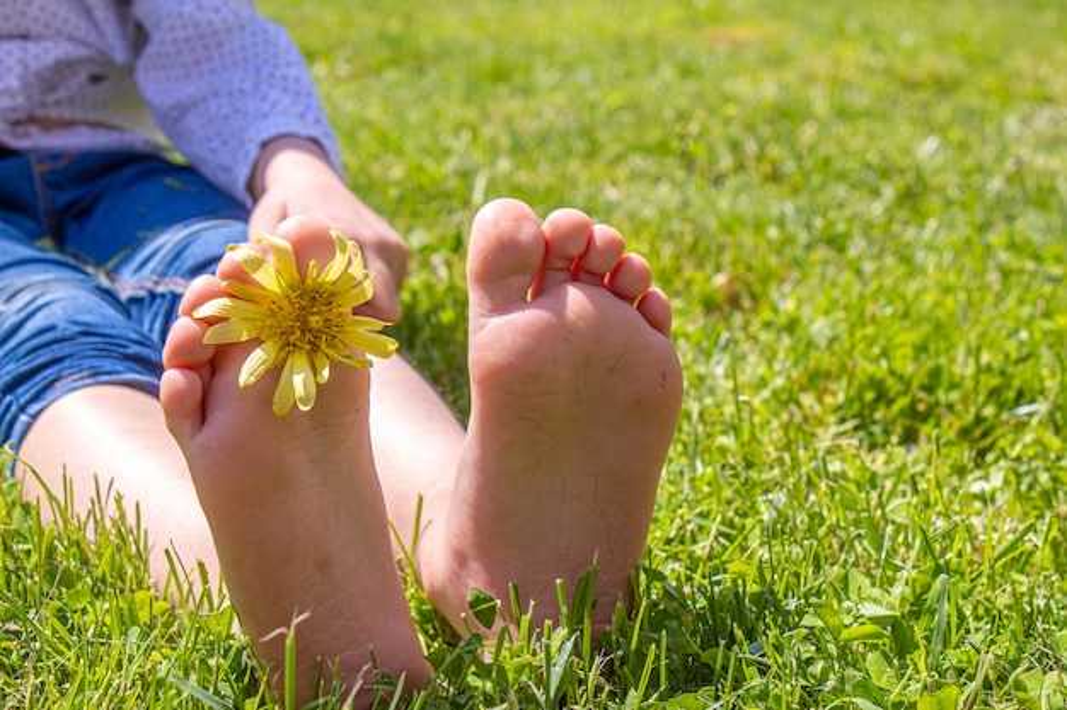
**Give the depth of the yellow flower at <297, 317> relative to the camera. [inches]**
It's 23.3in away.

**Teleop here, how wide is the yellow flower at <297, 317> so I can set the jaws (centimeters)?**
Best guess: 6.3cm.

